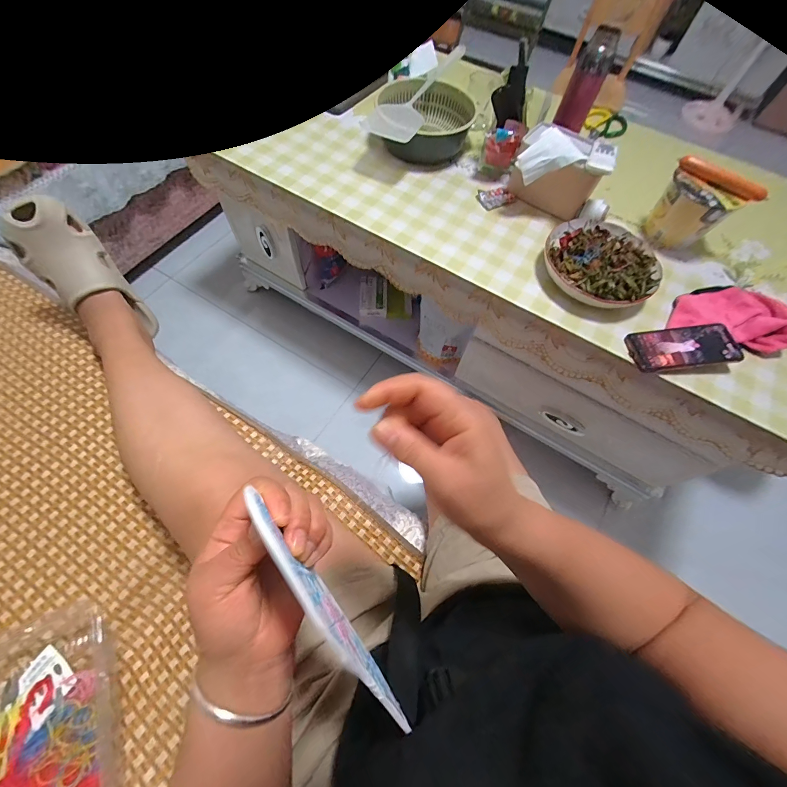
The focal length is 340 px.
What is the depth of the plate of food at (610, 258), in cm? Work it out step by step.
Edge pixels: (545, 266), (662, 267)
Actual size parallel to the image plane ≈ 22.0 cm
Size in the image = sqrt((662 - 545)^2 + (267 - 266)^2) = 117 px
Distance = focal length * actual size / size in the image = 340 * 22.0 / 117 = 63.9 cm
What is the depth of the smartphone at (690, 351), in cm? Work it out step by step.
Edge pixels: (629, 355), (735, 341)
Actual size parallel to the image plane ≈ 18.1 cm
Size in the image = sqrt((735 - 629)^2 + (355 - 341)^2) = 107 px
Distance = focal length * actual size / size in the image = 340 * 18.1 / 107 = 57.5 cm
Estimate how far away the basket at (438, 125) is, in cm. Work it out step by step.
Edge pixels: (377, 103), (473, 103)
Actual size parallel to the image plane ≈ 22.5 cm
Size in the image = 473 - 377 = 96 px
Distance = focal length * actual size / size in the image = 340 * 22.5 / 96 = 79.7 cm
